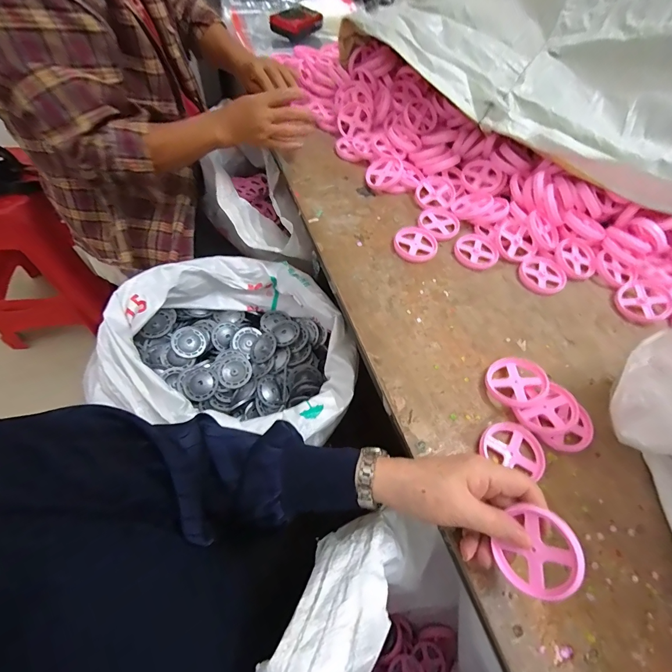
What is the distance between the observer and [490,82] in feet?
1.90

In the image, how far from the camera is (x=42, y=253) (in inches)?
37.42

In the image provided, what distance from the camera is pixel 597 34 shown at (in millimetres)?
532

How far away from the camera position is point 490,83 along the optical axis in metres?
0.58

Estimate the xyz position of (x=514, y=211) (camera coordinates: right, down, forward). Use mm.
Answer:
(283, -198, 562)

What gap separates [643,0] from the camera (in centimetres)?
49.9

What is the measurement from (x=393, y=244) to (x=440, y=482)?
355 mm

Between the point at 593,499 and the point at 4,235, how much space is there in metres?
1.28

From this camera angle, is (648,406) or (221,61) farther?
(221,61)

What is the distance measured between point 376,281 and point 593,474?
334 mm

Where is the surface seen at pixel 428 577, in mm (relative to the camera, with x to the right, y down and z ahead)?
(158, 412, 605)

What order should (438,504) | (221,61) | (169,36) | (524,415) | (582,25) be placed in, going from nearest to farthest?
(438,504) < (524,415) < (582,25) < (169,36) < (221,61)

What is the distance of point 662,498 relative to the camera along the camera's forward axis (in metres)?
0.36

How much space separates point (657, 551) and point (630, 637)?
0.09 metres

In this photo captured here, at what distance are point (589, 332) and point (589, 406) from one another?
0.12m

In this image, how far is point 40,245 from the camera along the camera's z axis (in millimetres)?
931

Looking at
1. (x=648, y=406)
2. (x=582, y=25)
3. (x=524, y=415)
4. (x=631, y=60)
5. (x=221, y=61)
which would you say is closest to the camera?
(x=648, y=406)

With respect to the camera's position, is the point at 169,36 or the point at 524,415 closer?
the point at 524,415

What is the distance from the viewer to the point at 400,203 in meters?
0.59

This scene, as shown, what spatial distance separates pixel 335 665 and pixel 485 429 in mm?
249

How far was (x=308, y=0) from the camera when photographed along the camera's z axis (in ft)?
3.32

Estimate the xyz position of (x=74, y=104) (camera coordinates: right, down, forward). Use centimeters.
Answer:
(-37.7, -33.4, 51.1)

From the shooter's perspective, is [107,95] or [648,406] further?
[107,95]
